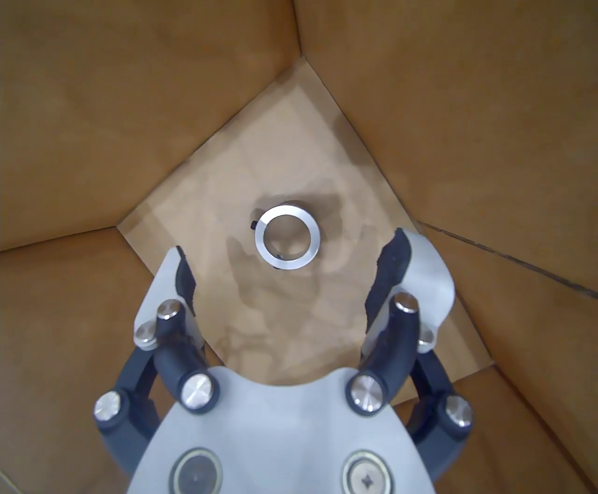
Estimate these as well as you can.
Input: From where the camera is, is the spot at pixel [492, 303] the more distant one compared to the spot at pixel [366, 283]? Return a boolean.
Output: False
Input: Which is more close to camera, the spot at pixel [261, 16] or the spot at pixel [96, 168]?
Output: The spot at pixel [261, 16]
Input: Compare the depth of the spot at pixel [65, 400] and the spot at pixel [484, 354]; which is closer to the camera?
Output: The spot at pixel [65, 400]
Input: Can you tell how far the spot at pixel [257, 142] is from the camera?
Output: 0.164 m
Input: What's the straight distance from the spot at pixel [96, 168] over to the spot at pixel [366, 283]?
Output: 0.193 m
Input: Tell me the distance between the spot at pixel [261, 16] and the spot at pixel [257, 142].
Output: 0.075 m
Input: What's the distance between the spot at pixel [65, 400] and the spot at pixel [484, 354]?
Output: 0.295 m
